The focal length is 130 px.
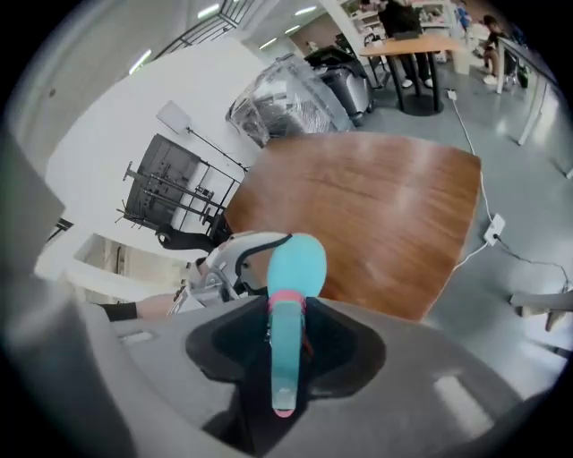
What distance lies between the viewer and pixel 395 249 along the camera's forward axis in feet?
0.74

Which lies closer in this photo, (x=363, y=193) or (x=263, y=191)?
(x=363, y=193)

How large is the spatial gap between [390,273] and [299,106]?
1.11m

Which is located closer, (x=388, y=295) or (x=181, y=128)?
(x=388, y=295)

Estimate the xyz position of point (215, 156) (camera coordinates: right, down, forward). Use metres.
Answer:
(-1.033, -1.055, 1.630)

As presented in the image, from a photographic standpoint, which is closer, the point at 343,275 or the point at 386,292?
the point at 386,292

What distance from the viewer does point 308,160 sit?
0.47 meters

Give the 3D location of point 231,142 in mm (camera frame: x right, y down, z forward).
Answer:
(-836, -1292, 1689)

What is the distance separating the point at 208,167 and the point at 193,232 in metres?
0.99

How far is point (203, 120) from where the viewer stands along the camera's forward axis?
134.4 centimetres

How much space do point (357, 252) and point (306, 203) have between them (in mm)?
211

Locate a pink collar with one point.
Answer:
(286, 297)

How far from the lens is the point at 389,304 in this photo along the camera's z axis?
0.20 meters

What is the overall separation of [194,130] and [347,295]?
2.29 m

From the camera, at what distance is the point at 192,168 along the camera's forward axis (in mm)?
1446

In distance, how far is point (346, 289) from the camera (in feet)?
0.85

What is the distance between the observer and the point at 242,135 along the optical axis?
5.423 ft

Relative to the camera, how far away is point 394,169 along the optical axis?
264 millimetres
